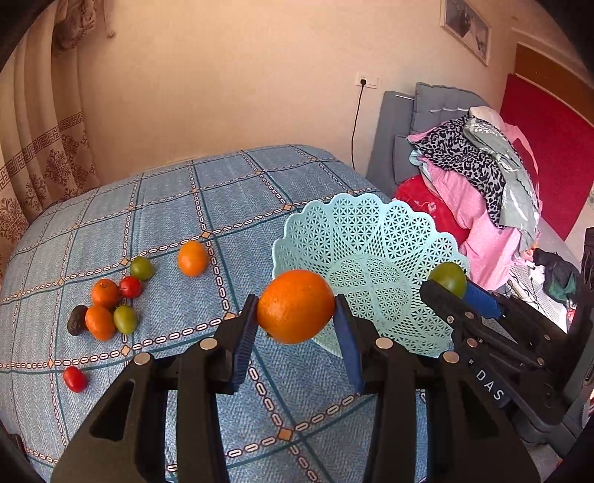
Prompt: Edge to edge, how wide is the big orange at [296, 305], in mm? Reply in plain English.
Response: The physical width of the big orange at [296, 305] comes out to 40 mm.

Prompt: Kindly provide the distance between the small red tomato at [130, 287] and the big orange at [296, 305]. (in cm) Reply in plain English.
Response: A straight line from the small red tomato at [130, 287] to the big orange at [296, 305] would be 21 cm long.

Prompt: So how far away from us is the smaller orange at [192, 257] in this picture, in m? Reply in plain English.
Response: The estimated depth of the smaller orange at [192, 257] from the camera is 0.24 m.

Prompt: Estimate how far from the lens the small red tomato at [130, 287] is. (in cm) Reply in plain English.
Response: The z-distance from the camera to the small red tomato at [130, 287] is 21 cm.

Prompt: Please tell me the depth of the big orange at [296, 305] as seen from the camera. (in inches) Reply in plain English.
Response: The estimated depth of the big orange at [296, 305] from the camera is 4 in.

